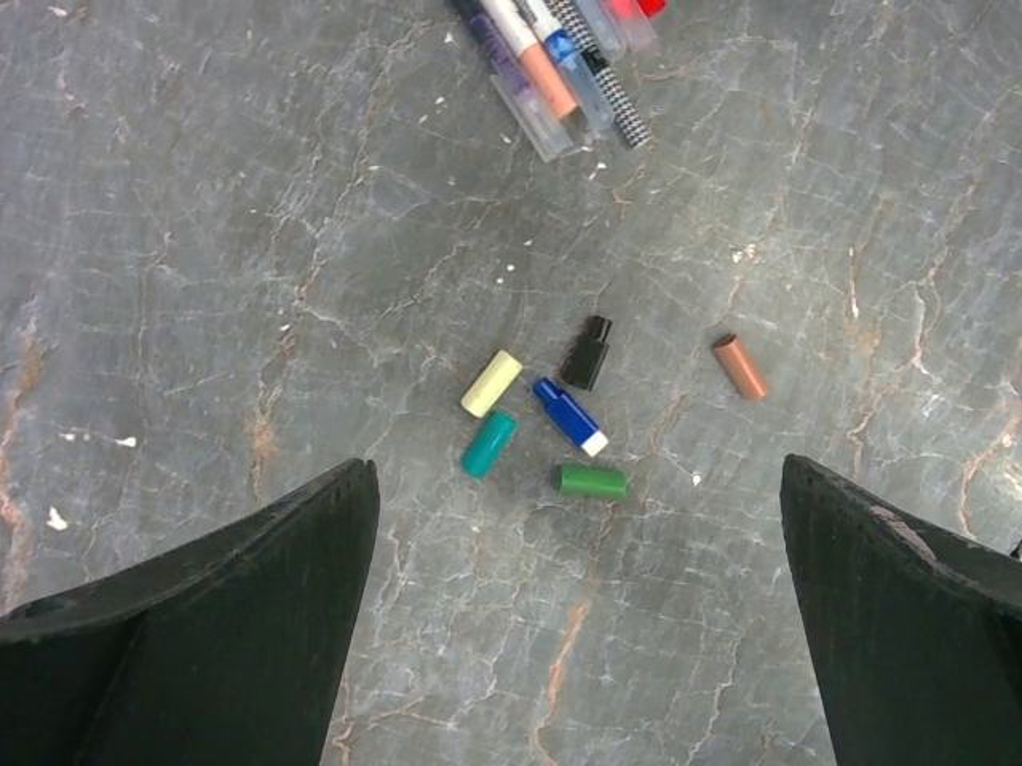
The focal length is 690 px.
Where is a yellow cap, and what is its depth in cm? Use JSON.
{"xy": [502, 371], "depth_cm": 30.5}
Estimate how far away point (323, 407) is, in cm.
30.8
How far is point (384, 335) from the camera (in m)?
0.307
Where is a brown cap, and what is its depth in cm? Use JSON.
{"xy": [732, 355], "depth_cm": 31.6}
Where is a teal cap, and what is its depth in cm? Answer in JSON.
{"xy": [497, 431], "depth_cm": 30.9}
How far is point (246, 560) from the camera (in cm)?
9.1
